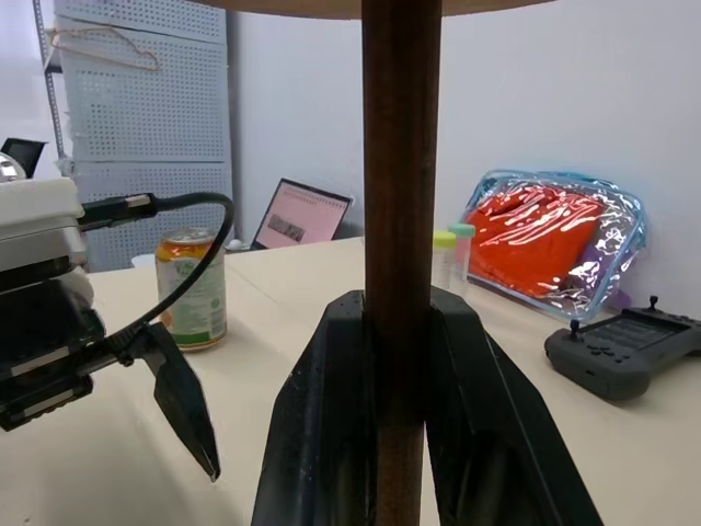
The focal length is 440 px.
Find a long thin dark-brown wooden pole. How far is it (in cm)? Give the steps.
Pixel: (401, 219)
Endpoints: (365, 263), (431, 263)
Size in the image = 431 - 365 = 66 px
Actual size ~ 1.2 cm
Distance = focal length * actual size / size in the image = 440 * 1.2 / 66 = 8.0 cm
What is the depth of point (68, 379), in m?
0.187
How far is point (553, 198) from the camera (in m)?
0.650
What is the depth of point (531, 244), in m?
0.631
